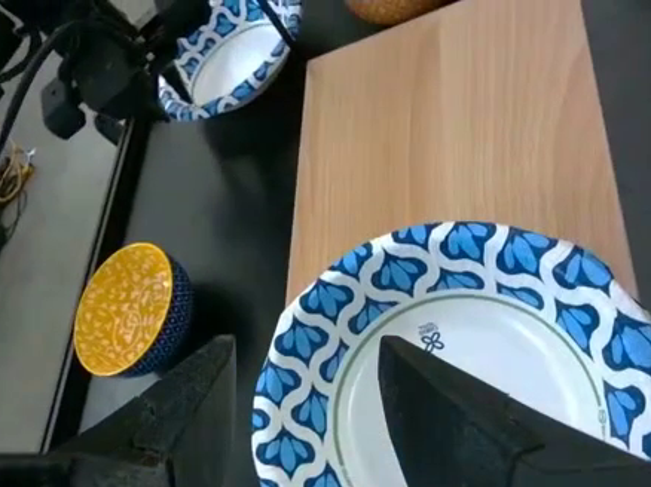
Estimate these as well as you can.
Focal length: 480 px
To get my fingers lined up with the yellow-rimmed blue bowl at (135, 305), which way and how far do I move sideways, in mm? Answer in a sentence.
In the left-right direction, the yellow-rimmed blue bowl at (135, 305) is displaced from the claw by 138 mm left.
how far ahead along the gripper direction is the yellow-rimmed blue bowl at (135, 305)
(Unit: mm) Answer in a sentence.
Along the gripper's pointing direction, the yellow-rimmed blue bowl at (135, 305) lies ahead of the fingertips by 338 mm.
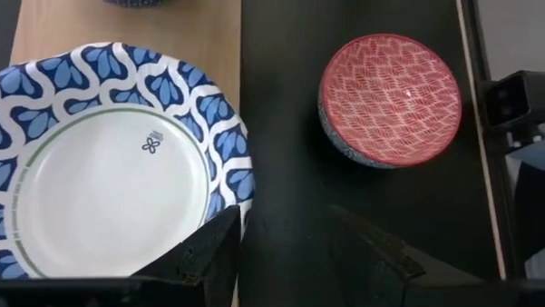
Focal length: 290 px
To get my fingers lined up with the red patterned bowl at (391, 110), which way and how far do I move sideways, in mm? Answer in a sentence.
In the left-right direction, the red patterned bowl at (391, 110) is displaced from the claw by 124 mm right.
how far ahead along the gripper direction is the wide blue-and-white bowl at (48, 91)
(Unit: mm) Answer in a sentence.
Along the gripper's pointing direction, the wide blue-and-white bowl at (48, 91) lies ahead of the fingertips by 96 mm.
